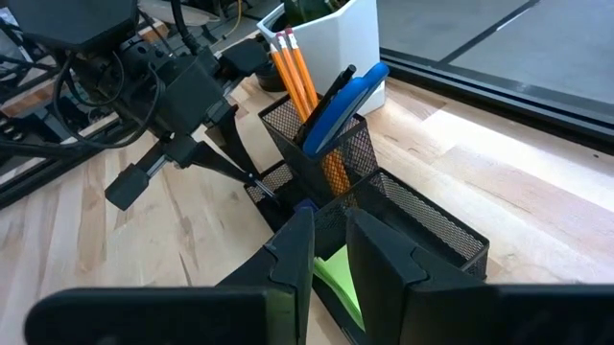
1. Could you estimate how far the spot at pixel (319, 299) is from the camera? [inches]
9.8 in.
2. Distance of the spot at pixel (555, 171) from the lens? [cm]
25.9 cm.
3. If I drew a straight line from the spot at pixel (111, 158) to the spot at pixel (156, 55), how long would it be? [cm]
42.3 cm.
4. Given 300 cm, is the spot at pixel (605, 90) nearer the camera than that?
Yes.
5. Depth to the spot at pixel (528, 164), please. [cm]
27.3 cm.
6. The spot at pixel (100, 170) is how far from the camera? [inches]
22.1 in.
